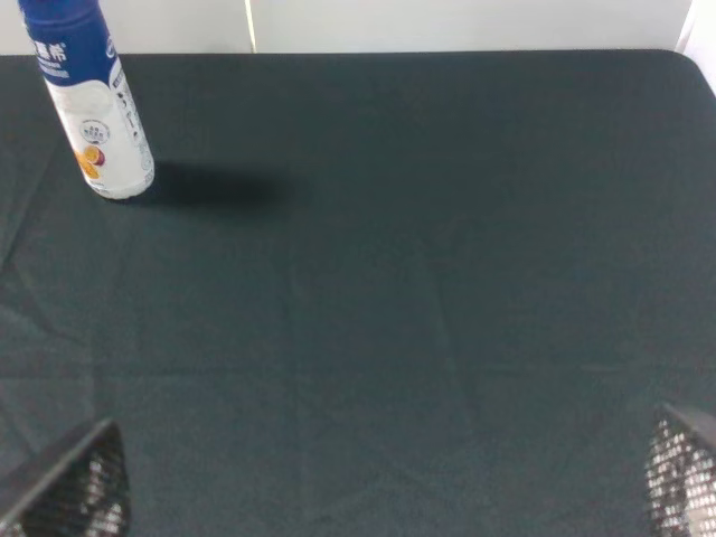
Quick check: how far is the blue-capped bottle near <88, 106> from the surface at <502, 78>? Measure in m. Number only. -> 0.363
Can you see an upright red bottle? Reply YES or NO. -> NO
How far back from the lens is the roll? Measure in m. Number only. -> No roll in this image
